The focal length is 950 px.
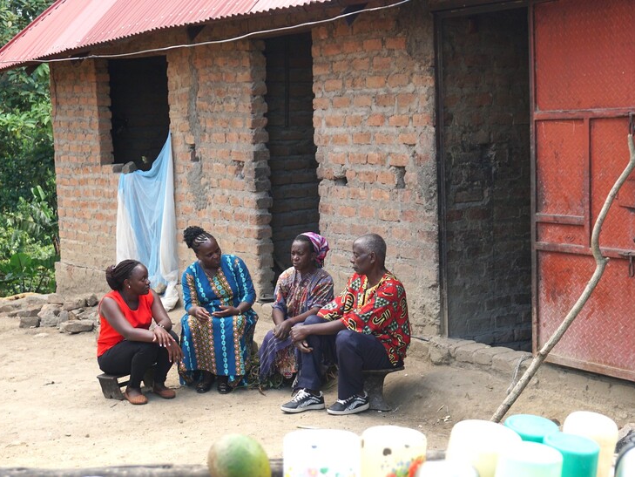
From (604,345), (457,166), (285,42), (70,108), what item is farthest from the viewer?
(70,108)

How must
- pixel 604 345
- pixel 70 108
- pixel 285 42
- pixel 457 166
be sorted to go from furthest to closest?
pixel 70 108 > pixel 285 42 > pixel 457 166 > pixel 604 345

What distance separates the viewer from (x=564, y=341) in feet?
18.1

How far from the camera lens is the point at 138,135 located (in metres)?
10.6

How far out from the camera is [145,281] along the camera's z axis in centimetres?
611

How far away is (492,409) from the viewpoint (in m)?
5.53

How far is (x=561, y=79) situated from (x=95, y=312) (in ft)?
18.4

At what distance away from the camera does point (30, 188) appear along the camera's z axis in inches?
532

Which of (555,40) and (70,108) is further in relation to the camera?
(70,108)

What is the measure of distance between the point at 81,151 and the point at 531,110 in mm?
5936

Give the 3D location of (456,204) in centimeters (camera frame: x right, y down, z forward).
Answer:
(94, -23, 638)

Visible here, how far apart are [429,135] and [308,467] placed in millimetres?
4272

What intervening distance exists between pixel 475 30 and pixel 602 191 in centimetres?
159

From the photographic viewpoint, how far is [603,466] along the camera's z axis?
7.66ft

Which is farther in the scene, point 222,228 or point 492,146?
point 222,228

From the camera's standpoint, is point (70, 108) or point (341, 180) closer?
point (341, 180)

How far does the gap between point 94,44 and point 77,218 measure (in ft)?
9.19

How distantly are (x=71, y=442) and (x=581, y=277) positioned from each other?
3.11 metres

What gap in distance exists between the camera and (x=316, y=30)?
7020 millimetres

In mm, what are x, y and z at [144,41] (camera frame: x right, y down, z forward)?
(-1640, -1862, 8936)

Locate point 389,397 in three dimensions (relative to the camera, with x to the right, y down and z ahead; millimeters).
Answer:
(462, 1013, 6056)

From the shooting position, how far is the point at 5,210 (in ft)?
45.6

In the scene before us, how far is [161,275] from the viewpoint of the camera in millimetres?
8976
